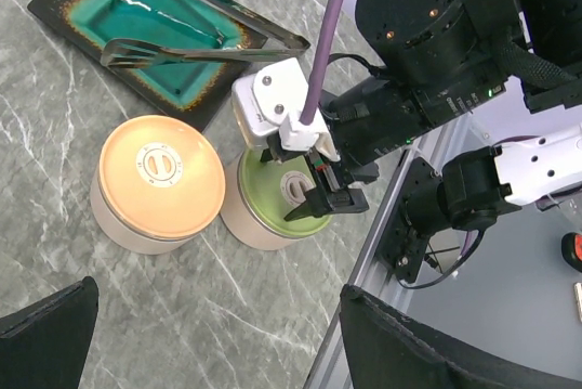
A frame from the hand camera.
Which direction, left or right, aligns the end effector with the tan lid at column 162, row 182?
left

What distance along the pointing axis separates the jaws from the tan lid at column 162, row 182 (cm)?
19.8

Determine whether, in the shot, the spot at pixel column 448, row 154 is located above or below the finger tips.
above

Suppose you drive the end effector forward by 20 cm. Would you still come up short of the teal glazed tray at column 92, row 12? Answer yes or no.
yes

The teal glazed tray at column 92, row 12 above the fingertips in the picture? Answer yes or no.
yes

